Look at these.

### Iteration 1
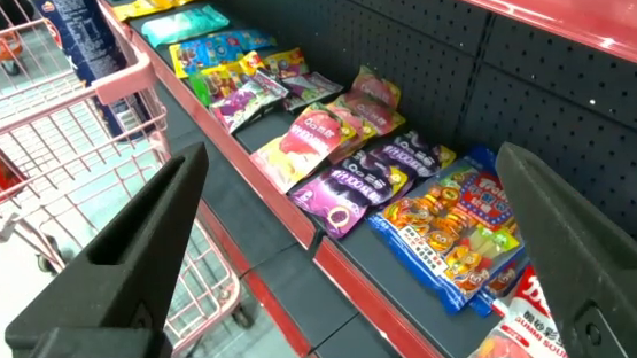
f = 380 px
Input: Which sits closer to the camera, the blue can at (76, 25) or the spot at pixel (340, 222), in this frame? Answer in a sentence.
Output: Pretty sure it's the blue can at (76, 25).
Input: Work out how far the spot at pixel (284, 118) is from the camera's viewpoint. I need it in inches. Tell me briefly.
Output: Somewhere near 29.2 in.
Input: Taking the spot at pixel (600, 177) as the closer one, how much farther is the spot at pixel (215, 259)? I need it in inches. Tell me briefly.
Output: About 23.9 in further away.
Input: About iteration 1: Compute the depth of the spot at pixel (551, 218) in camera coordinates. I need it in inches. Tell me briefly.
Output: Depth: 3.8 in.

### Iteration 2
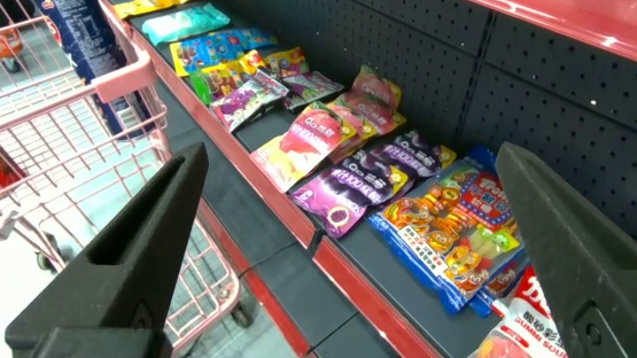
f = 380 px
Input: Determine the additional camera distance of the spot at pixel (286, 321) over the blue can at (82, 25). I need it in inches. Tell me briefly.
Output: Approximately 18.5 in.

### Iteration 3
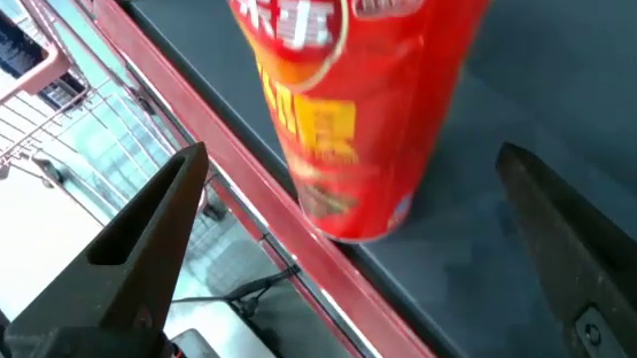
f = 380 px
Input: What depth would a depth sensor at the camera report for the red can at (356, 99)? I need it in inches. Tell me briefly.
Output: Maybe 3.7 in.
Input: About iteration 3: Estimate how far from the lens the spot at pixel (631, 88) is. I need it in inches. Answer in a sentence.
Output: It's 9.2 in away.

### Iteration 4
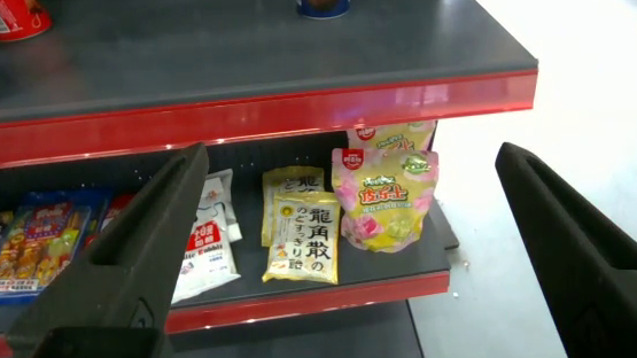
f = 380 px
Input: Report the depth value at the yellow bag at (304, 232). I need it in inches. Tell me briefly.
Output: Approximately 28.1 in.
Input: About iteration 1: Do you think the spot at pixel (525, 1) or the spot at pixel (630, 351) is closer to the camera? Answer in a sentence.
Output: It looks like the spot at pixel (630, 351) is nearer.
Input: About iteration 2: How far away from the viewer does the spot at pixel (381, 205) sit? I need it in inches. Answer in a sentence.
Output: It's 22.1 in away.
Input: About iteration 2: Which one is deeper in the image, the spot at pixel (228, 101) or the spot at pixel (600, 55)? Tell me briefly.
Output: The spot at pixel (228, 101), I'd say.
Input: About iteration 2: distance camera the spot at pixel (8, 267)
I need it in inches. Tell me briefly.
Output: 45.0 in or so.
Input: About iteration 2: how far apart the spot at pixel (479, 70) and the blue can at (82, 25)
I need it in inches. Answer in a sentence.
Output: The distance is about 20.7 in.
